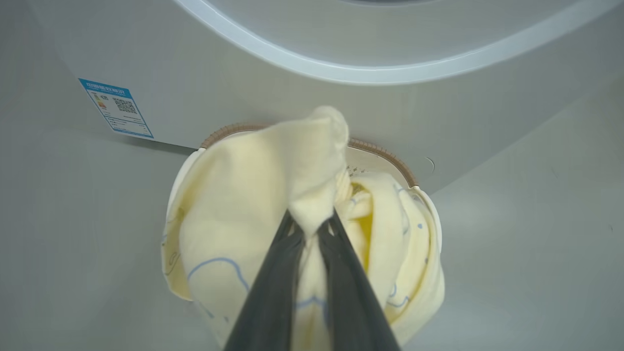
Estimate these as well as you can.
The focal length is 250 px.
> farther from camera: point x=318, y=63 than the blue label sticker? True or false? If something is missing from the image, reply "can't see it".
false
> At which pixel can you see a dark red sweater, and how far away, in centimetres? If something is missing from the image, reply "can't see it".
can't see it
